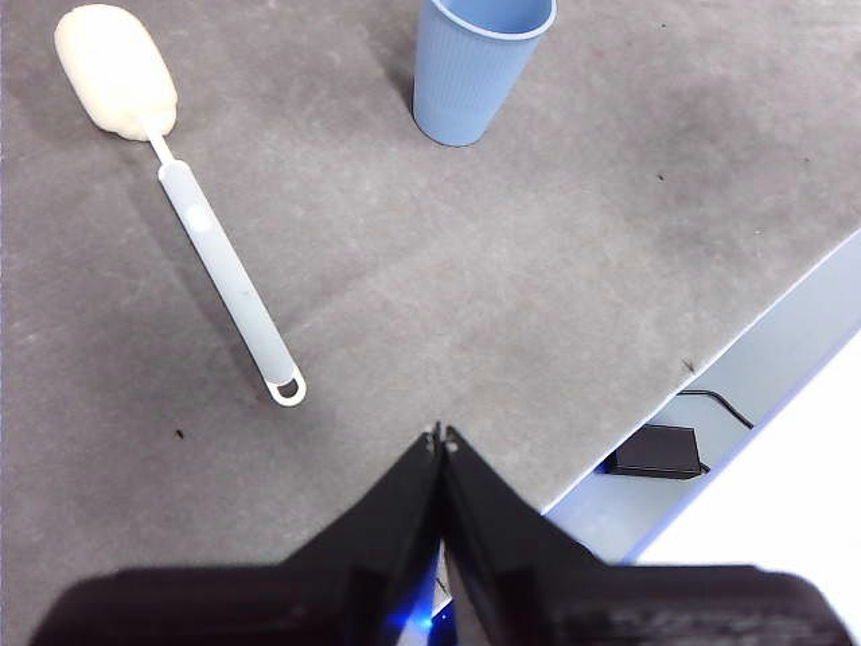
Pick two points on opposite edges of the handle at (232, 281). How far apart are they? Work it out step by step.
Actual size ≈ 16.6 cm
Edges: (169, 161), (296, 403)
Apparent size = √((296 − 169)² + (403 − 161)²) = 273 px
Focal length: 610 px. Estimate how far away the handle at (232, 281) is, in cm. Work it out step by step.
Depth = focal length × actual size / apparent size = 610 × 16.6 / 273 = 37.1 cm
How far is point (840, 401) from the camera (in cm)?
43.4
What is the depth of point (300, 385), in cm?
34.6
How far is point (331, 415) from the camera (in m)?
0.347
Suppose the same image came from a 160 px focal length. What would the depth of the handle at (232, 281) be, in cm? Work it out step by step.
Depth = focal length × actual size / apparent size = 160 × 16.6 / 273 = 9.7 cm
